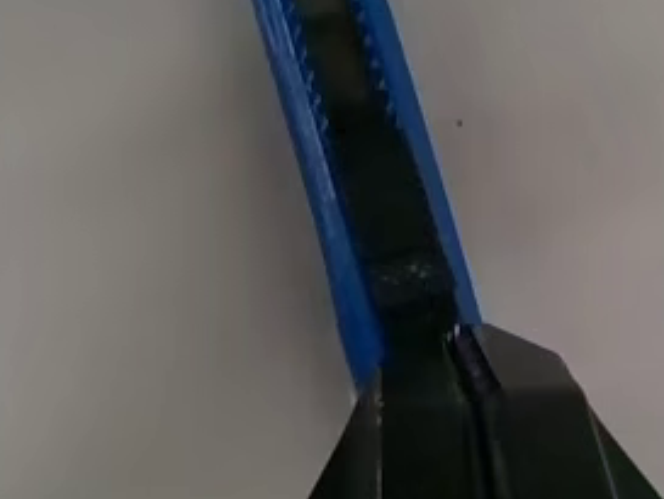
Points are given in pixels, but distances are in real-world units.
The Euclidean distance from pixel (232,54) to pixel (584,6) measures 5 cm.
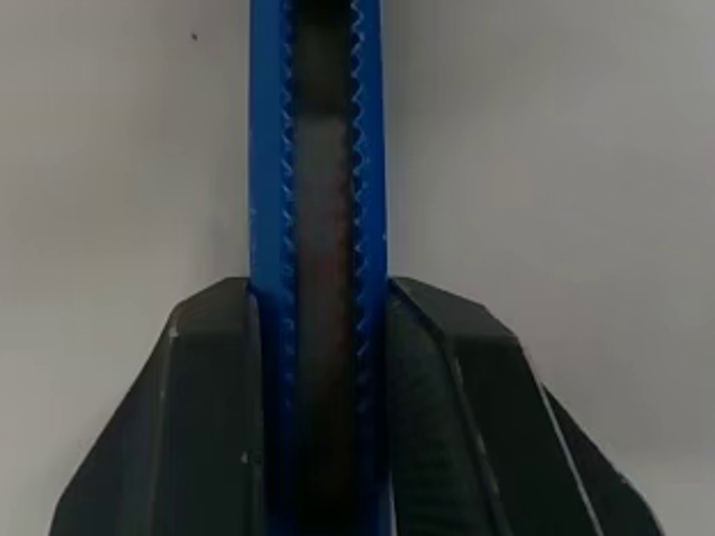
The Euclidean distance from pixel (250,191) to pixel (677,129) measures 5 cm.
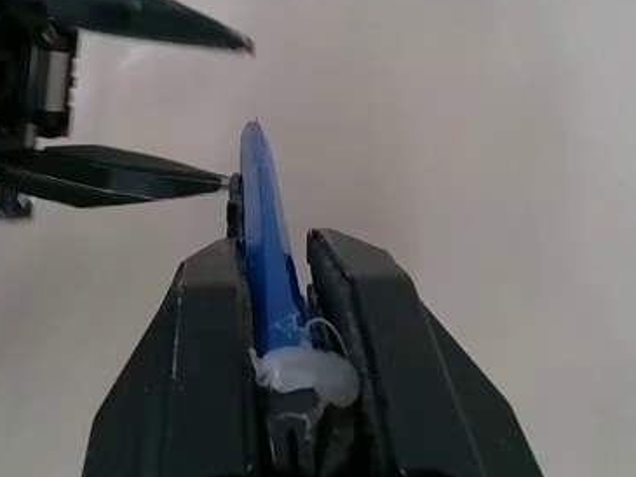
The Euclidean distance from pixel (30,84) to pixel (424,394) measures 17 cm.
